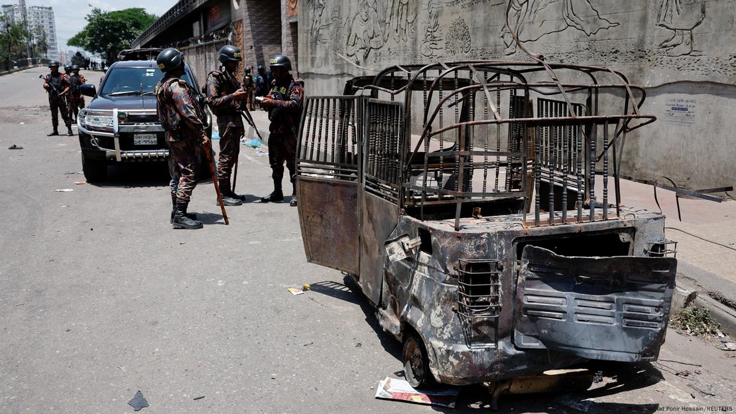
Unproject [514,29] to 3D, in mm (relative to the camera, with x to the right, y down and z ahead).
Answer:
(2556, -3087, 10086)

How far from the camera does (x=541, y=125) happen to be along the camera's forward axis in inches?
115

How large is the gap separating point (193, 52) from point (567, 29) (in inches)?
1204

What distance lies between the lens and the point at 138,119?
8.57 meters

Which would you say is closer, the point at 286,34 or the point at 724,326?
the point at 724,326

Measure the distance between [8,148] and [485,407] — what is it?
12709 millimetres

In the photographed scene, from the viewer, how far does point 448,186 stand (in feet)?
14.3

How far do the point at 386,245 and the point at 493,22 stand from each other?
8466 mm

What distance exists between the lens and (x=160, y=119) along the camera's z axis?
6.58 m

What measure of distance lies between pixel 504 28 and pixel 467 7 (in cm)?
136

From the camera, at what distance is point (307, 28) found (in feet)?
64.6

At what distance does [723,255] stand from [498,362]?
3234 millimetres

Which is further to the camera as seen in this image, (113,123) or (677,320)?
(113,123)

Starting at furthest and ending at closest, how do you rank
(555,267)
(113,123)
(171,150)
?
(113,123)
(171,150)
(555,267)

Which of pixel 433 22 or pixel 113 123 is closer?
pixel 113 123

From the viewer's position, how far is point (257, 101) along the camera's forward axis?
24.5 feet

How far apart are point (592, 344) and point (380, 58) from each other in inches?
521

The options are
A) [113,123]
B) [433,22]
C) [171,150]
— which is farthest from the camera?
[433,22]

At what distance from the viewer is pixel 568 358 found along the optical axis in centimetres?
299

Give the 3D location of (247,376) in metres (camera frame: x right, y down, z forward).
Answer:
(-0.70, 0.99, 3.38)

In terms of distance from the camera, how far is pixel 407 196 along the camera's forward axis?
11.4 ft

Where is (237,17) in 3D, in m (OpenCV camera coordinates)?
(-5.64, -8.15, 24.95)

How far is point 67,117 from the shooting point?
596 inches
